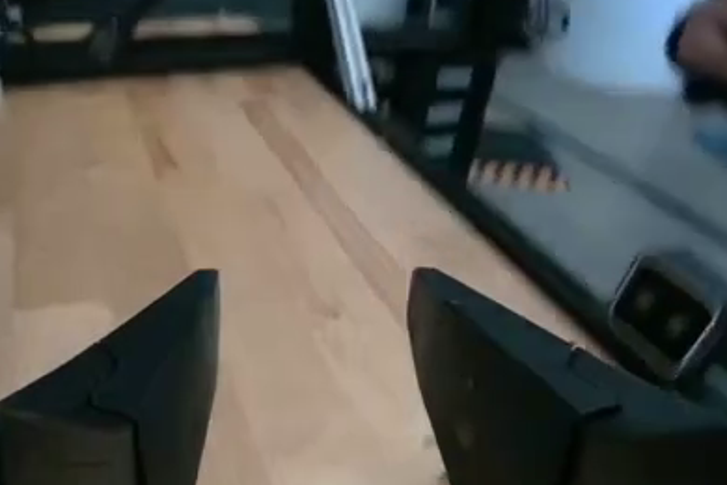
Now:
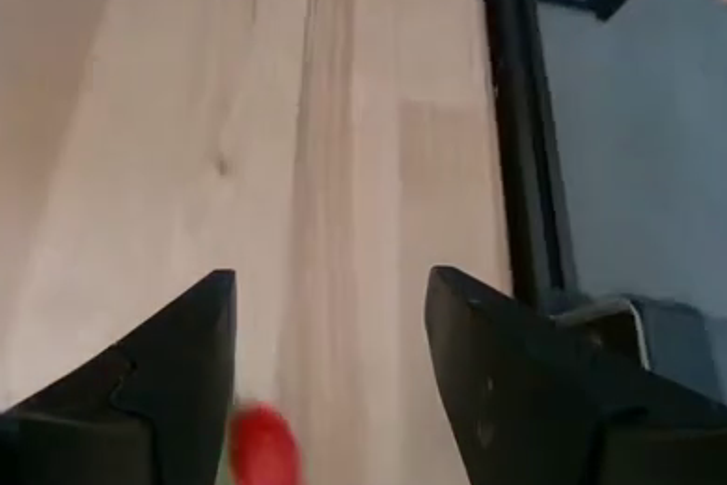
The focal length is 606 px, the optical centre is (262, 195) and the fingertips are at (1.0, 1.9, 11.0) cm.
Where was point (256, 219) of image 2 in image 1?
[379, 335]
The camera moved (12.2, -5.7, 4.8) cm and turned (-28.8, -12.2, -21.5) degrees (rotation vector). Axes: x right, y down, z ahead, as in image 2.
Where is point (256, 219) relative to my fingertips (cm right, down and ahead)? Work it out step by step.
Match in image 1: (379, 335)
Lens distortion: small
Without the rotation = (379, 335) rotated by (28.8, 12.2, 21.5) degrees = (514, 91)
Parallax in x = 514 − 256 = 258 px
Pixels from centre = 514 − 262 = 252 px
Depth = (focal length × move right − pixels from centre × move ahead) / parallax = (606 × 12.2 − 252 × 4.8) / 258 = (7393.2 − 1209.6) / 258 = 6183.6 / 258 = 24.0 cm
Right of the camera = (x − centre x) × depth / focal length = (256 − 262) × 24.0 / 606 = -0.2 cm
Down from the camera = (y − centre y) × depth / focal length = (219 − 195) × 24.0 / 606 = 1.0 cm
Offset = (right, down, depth) − fingertips = (-0.2, 1.0, 24.0) − (1.0, 1.9, 11.0) = (-1.2, -0.9, 13.0) cm
Would the fingertips close on that exact spot? no
